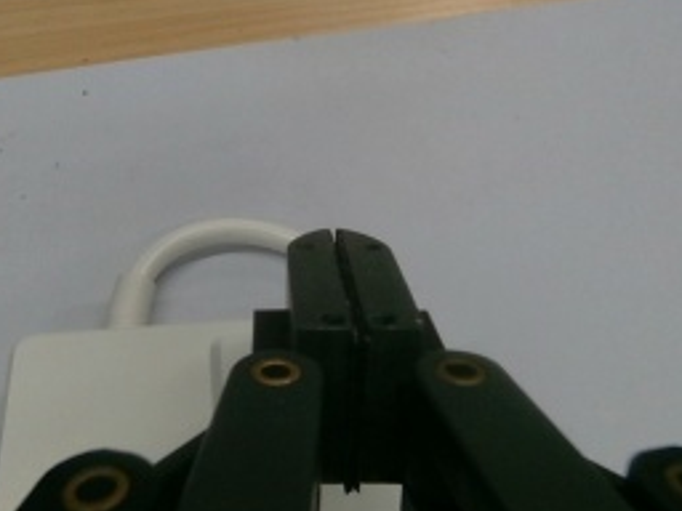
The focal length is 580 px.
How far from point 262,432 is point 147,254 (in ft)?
0.336

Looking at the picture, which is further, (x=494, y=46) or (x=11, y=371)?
(x=494, y=46)

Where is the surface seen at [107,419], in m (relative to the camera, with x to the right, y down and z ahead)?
(-0.047, 0.033, 0.113)

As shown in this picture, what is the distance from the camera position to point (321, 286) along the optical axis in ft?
0.296

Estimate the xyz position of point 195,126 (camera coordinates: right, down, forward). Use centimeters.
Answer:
(-5.0, -4.4, 19.2)

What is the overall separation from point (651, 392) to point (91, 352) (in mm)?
145

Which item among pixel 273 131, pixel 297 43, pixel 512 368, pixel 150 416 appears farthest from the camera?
pixel 297 43

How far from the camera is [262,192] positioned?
182 millimetres

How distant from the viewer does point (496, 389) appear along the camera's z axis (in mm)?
71

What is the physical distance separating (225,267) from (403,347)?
0.095 meters

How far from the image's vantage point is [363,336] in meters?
0.080

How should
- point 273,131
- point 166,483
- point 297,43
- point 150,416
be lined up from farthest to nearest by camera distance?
point 297,43 > point 273,131 > point 150,416 > point 166,483

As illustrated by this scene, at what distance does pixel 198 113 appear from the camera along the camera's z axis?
196mm

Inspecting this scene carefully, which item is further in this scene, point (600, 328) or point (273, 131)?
point (273, 131)

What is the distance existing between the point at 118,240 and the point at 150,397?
64 mm

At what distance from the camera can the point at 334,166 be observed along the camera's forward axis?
192mm

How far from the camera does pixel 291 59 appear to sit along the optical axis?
217mm

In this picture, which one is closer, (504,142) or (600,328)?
(600,328)

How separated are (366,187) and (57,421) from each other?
0.116 metres

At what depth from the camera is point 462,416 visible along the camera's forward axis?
0.066 m

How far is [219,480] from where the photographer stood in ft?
0.179

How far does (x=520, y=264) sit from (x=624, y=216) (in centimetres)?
4.4

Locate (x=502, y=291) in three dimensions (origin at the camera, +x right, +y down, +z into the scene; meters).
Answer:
(0.046, 0.010, 0.176)
